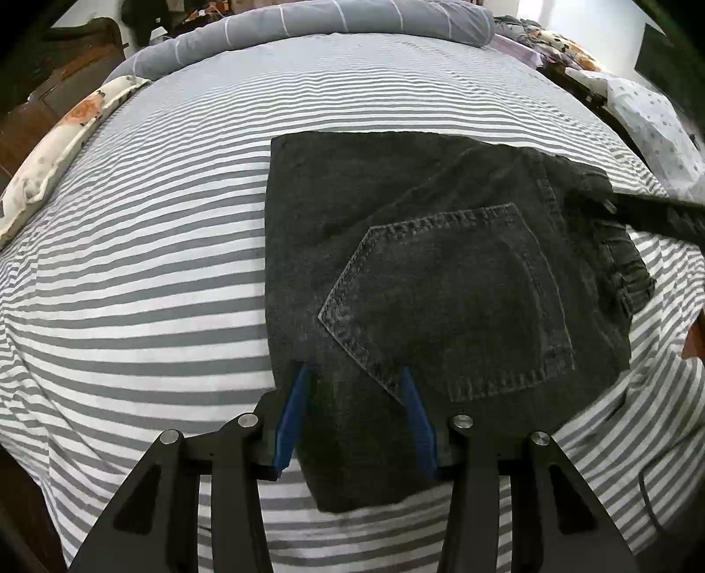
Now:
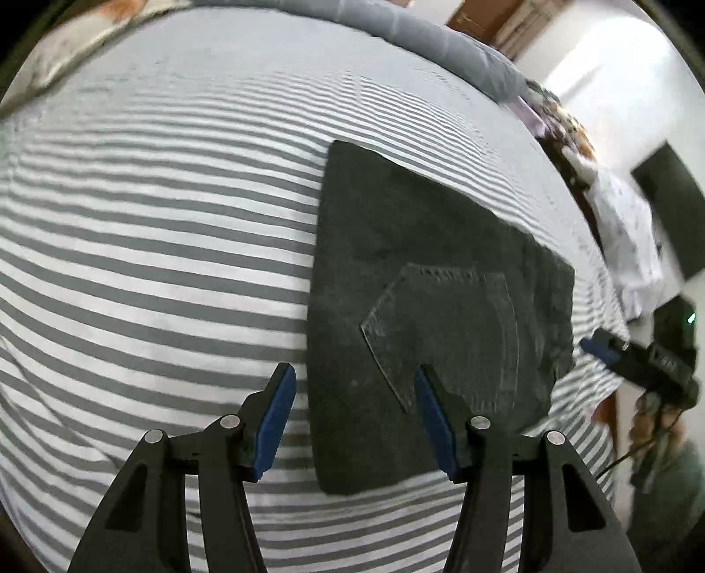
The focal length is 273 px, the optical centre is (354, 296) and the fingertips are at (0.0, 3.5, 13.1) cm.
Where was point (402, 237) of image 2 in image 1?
[362, 204]
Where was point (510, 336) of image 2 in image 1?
[541, 277]
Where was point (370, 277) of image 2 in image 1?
[324, 258]
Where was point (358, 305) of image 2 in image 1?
[312, 293]
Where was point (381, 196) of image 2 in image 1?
[332, 171]
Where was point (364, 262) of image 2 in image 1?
[316, 246]
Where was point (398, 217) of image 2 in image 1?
[356, 185]
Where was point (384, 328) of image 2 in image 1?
[348, 310]
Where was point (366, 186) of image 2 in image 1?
[314, 170]
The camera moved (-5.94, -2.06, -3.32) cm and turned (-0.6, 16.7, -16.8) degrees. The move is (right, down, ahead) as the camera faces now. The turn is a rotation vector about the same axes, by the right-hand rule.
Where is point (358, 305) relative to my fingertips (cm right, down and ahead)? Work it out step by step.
In image 1: (312, 293)
Lens distortion: small
With the camera's turn undone = (312, 293) rotated by (0.6, -16.7, 16.8) degrees = (229, 264)
Disparity in x = 229 - 358 = -129 px
Pixels from centre = 229 - 354 = -125 px
Depth = (focal length * move right - pixels from centre * move ahead) / disparity = (273 * (-5.94) - (-125) * (-3.32)) / (-129) = (-1621.62 - 415) / (-129) = -2036.62 / (-129) = 15.8 cm
Right of the camera = (x - centre x) * depth / focal length = (358 - 354) * 15.8 / 273 = 0.2 cm
Down from the camera = (y - centre y) * depth / focal length = (305 - 296) * 15.8 / 273 = 0.5 cm
From the fingertips = (right, down, depth) - fingertips = (0.2, 0.5, 15.8) - (0.0, 3.5, 13.1) = (0.2, -3.0, 2.7) cm
Between the fingers? no
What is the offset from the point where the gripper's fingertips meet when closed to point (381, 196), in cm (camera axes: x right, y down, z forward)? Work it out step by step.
In image 1: (332, 171)
Lens distortion: small
With the camera's turn undone = (332, 171) rotated by (0.6, -16.7, 16.8) degrees = (290, 148)
Disparity in x = 290 - 381 = -91 px
Pixels from centre = 290 - 354 = -64 px
Depth = (focal length * move right - pixels from centre * move ahead) / disparity = (273 * (-5.94) - (-64) * (-3.32)) / (-91) = (-1621.62 - 212.48) / (-91) = -1834.1 / (-91) = 20.2 cm
Right of the camera ~ 2.1 cm
Down from the camera ~ -7.8 cm
From the fingertips = (right, down, depth) - fingertips = (2.1, -7.8, 20.2) - (0.0, 3.5, 13.1) = (2.1, -11.3, 7.1) cm
Between the fingers? no
